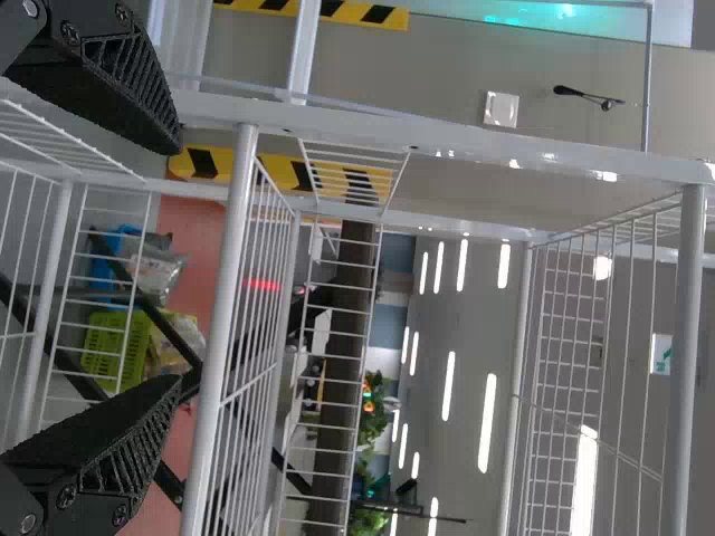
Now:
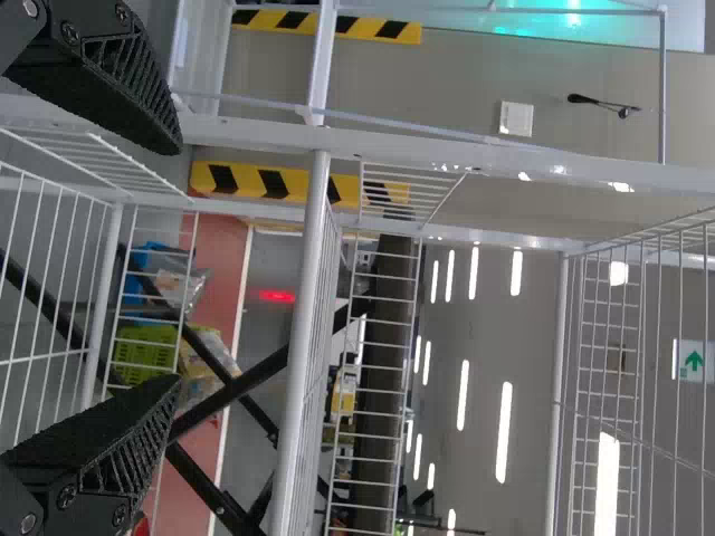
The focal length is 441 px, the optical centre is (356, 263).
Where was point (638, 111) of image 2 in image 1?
[622, 104]
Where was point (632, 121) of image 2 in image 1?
[617, 114]
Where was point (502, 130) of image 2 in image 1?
[486, 120]
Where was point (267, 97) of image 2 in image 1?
[249, 81]
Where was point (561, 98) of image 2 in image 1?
[547, 90]
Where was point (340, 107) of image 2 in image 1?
[322, 92]
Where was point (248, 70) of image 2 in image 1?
[230, 53]
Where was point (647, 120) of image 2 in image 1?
[631, 113]
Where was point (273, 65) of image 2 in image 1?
[255, 48]
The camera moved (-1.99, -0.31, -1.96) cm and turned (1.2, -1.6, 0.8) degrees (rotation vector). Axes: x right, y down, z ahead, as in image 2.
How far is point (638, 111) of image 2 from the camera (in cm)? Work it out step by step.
Match in image 1: (622, 104)
Lens distortion: small
Without the rotation = (622, 104) rotated by (-1.2, 1.6, -0.8) degrees = (635, 108)
Disparity in x = 635 - 638 = -3 px, too small to triangulate
Estimated depth ≈ 156.3 cm
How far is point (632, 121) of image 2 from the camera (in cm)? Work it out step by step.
Match in image 1: (617, 114)
Lens distortion: small
Without the rotation = (617, 114) rotated by (-1.2, 1.6, -0.8) degrees = (630, 118)
Disparity in y = 118 - 121 = -3 px, too small to triangulate
Estimated depth ≈ 156.4 cm
